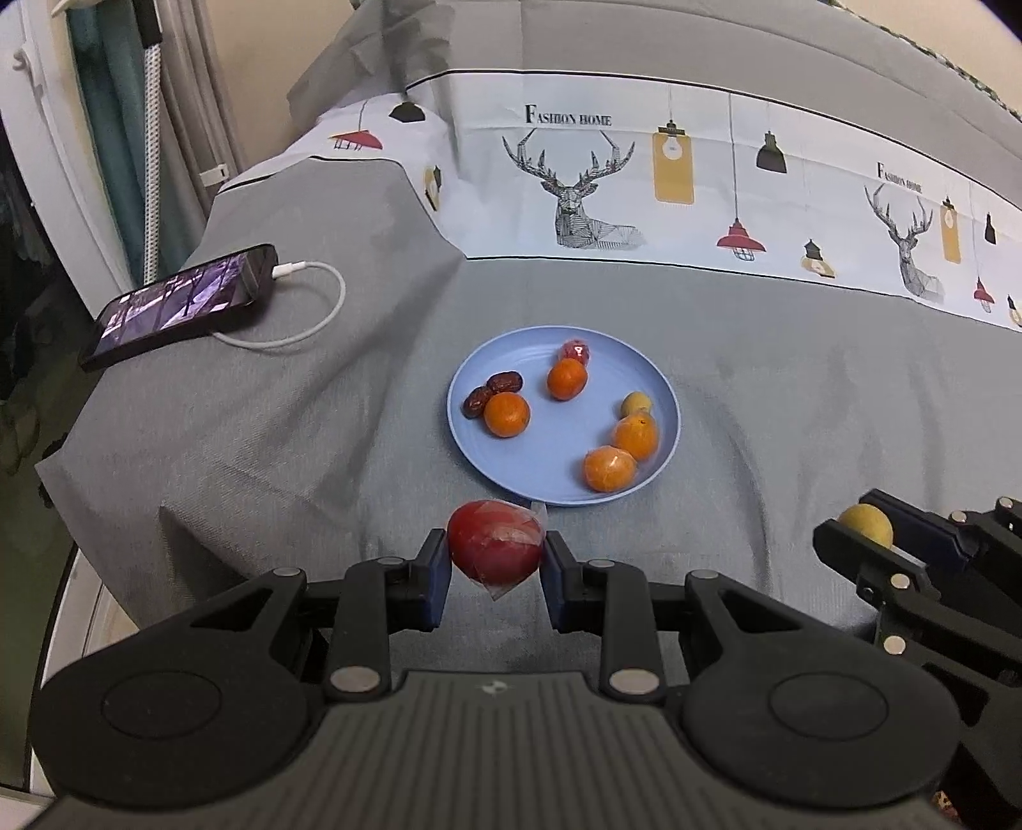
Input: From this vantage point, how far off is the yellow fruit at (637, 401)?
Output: 40.1 cm
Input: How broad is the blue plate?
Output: 19.9 cm
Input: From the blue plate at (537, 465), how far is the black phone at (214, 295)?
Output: 27.4 cm
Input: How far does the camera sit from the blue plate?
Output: 38.4 cm
